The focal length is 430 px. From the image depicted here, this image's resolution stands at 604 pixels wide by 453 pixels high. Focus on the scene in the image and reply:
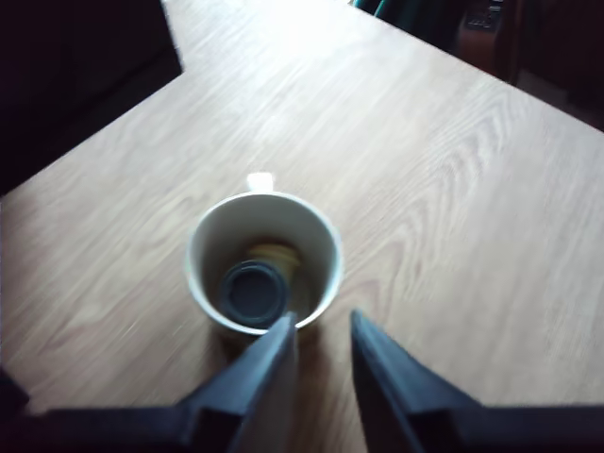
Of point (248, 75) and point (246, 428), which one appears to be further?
point (248, 75)

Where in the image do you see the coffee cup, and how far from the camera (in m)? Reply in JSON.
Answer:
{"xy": [262, 263], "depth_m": 0.285}

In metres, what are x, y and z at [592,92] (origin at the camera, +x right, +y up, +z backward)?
(0.843, 0.391, -1.245)

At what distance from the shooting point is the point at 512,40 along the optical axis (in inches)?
39.91

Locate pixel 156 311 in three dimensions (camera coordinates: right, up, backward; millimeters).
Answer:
(-96, -57, -285)

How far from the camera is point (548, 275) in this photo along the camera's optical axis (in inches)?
12.79

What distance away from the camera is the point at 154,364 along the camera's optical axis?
0.884 ft

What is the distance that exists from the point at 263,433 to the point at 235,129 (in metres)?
0.302

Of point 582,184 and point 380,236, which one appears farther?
point 582,184

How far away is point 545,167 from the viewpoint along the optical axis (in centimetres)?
37.5

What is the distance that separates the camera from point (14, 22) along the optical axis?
16.1cm

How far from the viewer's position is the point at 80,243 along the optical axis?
302mm

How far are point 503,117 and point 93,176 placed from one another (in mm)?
358

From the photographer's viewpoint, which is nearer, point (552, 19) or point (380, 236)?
point (380, 236)

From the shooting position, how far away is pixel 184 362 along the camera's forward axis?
0.272 m

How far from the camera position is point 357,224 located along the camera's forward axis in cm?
33.1

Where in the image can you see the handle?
[259, 179]

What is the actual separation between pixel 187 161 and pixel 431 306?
0.710 feet

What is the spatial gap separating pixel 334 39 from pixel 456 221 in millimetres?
221
